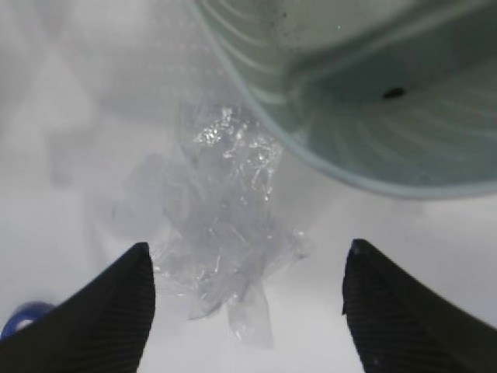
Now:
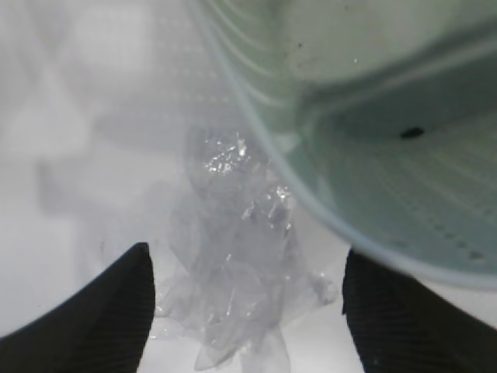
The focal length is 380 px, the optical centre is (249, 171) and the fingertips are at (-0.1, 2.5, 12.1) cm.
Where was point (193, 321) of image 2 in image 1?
[186, 277]
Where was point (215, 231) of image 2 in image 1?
[204, 196]
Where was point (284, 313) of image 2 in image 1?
[265, 267]
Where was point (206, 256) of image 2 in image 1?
[196, 220]
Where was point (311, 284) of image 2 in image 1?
[290, 241]
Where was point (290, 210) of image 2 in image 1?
[272, 174]
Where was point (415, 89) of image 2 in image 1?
[396, 51]
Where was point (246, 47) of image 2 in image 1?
[235, 19]
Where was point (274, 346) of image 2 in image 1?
[256, 296]
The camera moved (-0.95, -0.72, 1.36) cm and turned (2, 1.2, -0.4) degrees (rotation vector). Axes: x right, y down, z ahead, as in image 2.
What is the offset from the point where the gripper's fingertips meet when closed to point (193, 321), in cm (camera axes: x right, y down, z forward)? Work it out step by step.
Match in image 1: (186, 277)
Lens distortion: small
Corrected for the turn = (186, 277) rotated by (-2, -1.2, 0.4) degrees = (176, 291)
Disparity in y = 291 - 321 = -30 px
Pixels from centre = 291 - 171 = 120 px
Depth = (focal length × move down - pixels from centre × move ahead) / disparity = (380 × (-0.72) - 120 × 1.36) / (-30) = (-273.6 - 163.2) / (-30) = -436.8 / (-30) = 14.6 cm
Right of the camera = (x - centre x) × depth / focal length = (193 - 249) × 14.6 / 380 = -2.2 cm
Down from the camera = (y - centre y) × depth / focal length = (321 - 171) × 14.6 / 380 = 5.8 cm
Offset = (right, down, depth) - fingertips = (-2.2, 5.8, 14.6) - (-0.1, 2.5, 12.1) = (-2.1, 3.3, 2.5) cm
Is that point where the fingertips would close? no
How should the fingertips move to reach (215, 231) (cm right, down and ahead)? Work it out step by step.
Match in image 1: (204, 196)
Lens distortion: small
Corrected for the turn = (204, 196) rotated by (-2, -1.2, 0.4) degrees = (196, 209)
Disparity in y = 209 - 231 = -22 px
Pixels from centre = 209 - 171 = 38 px
Depth = (focal length × move down - pixels from centre × move ahead) / disparity = (380 × (-0.72) - 38 × 1.36) / (-22) = (-273.6 - 51.68) / (-22) = -325.28 / (-22) = 14.8 cm
Right of the camera = (x - centre x) × depth / focal length = (215 - 249) × 14.8 / 380 = -1.3 cm
Down from the camera = (y - centre y) × depth / focal length = (231 - 171) × 14.8 / 380 = 2.3 cm
Offset = (right, down, depth) - fingertips = (-1.3, 2.3, 14.8) - (-0.1, 2.5, 12.1) = (-1.2, -0.2, 2.7) cm
Is that point where the fingertips would close? no
